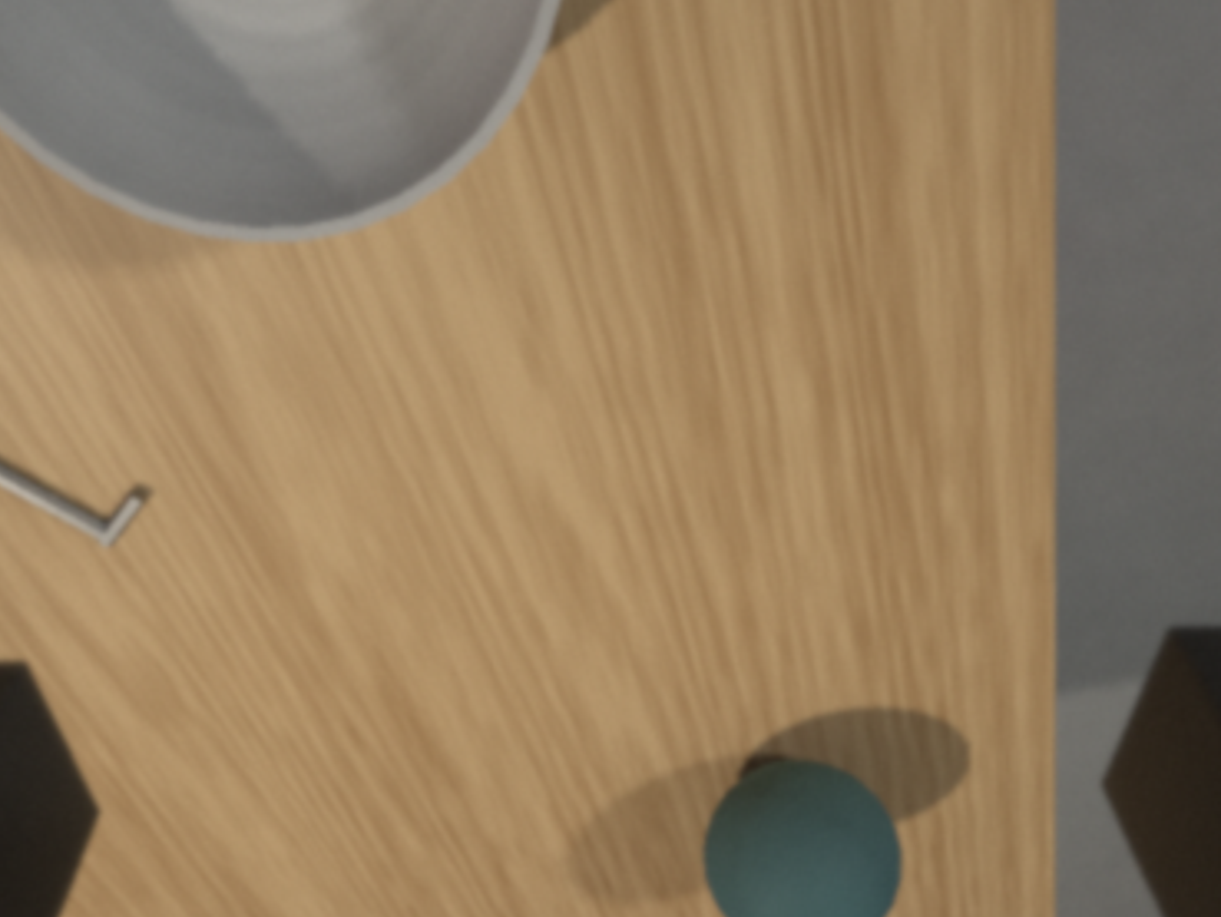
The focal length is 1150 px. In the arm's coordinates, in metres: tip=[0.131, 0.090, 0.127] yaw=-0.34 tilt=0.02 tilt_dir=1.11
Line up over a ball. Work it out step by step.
Ball: at (802, 859)
Going straight down, the gripper lands at: (573, 73)
Gap right in the image ≈ 0.064 m
Gap up in the image ≈ -0.221 m
Image right, in the arm's axes = (cos(yaw), sin(yaw)) = (cos(-0.34), sin(-0.34)) = (0.943, -0.333)
Image up, in the arm's axes = (-sin(yaw), cos(yaw)) = (0.333, 0.943)
Move = gap right × image right + gap up × image up = 0.064 × (0.943, -0.333) + (-0.221) × (0.333, 0.943) = (-0.013, -0.230) m
Target = tip + move = (0.131, 0.090) + (-0.013, -0.230) = (0.118, -0.140) m
Distance to move = √((-0.013)² + (-0.230)²) = 0.230 m
Lined up already (within 0.02 m)? 0.230 ≥ 0.02, so no
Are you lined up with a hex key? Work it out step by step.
Hex key: at (38, 491)
Going straight down, the gripper lands at: (573, 73)
Gap right in the image ≈ -0.157 m
Gap up in the image ≈ -0.106 m
Image right, in the arm's axes = (cos(yaw), sin(yaw)) = (cos(-0.34), sin(-0.34)) = (0.943, -0.333)
Image up, in the arm's axes = (-sin(yaw), cos(yaw)) = (0.333, 0.943)
Move = gap right × image right + gap up × image up = -0.157 × (0.943, -0.333) + (-0.106) × (0.333, 0.943) = (-0.183, -0.048) m
Target = tip + move = (0.131, 0.090) + (-0.183, -0.048) = (-0.052, 0.042) m
Distance to move = √((-0.183)² + (-0.048)²) = 0.189 m
Lined up (within 0.02 m)? 0.189 ≥ 0.02, so no
